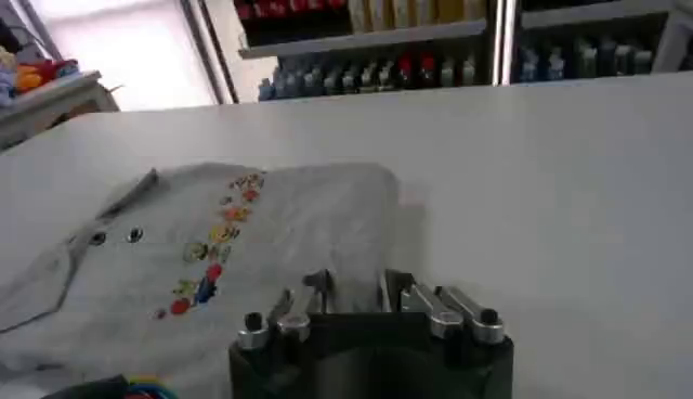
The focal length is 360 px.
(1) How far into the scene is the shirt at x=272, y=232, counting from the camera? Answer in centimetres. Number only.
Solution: 27.4
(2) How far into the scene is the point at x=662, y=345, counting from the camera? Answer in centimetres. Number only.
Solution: 18.3
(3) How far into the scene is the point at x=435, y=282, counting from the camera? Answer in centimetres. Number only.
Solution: 23.8
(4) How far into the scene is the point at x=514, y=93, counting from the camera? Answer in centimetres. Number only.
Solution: 45.9
